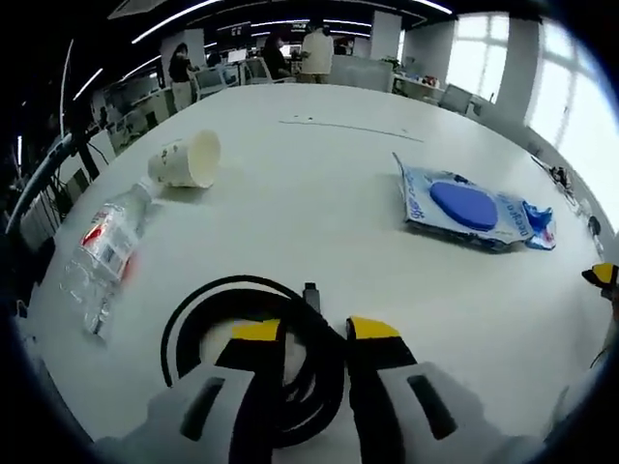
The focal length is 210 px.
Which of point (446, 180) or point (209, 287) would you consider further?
point (446, 180)

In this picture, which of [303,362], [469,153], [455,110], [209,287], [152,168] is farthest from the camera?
[455,110]

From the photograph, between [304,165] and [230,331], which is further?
[304,165]

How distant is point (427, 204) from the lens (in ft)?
0.64

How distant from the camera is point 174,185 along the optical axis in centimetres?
19.1

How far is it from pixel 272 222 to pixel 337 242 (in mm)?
60

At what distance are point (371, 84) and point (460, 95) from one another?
72.66 inches

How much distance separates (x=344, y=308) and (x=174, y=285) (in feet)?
0.44

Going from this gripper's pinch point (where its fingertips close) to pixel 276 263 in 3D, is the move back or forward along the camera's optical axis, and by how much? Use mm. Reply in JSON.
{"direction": "forward", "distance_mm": 30}

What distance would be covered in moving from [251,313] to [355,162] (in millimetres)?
219

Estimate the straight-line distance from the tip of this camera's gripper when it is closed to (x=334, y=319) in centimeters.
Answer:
1.7

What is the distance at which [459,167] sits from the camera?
28.7 cm

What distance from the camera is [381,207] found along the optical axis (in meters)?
0.20

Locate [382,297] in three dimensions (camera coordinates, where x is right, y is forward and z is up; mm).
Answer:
(48, 138, -49)

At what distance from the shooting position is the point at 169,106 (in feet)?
8.39

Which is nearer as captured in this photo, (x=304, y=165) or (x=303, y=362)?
(x=303, y=362)

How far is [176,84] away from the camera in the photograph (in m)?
1.99

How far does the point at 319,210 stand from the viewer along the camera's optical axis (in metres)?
0.20

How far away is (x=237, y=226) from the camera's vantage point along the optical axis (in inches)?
6.97

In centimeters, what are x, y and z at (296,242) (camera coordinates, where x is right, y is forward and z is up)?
(-1.7, 16.8, -1.0)

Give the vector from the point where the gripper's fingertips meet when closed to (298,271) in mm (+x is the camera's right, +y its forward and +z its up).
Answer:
(-11, 26, 19)

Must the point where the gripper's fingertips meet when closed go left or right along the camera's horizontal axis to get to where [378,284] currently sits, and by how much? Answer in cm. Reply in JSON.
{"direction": "right", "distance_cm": 4.9}

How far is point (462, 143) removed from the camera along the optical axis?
1.269 ft

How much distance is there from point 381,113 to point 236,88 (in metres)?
0.73

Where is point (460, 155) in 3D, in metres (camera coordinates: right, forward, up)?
(0.303, 0.330, 0.156)

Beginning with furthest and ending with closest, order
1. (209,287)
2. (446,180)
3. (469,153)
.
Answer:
(469,153) > (446,180) > (209,287)

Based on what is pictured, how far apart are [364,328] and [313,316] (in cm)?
2.9
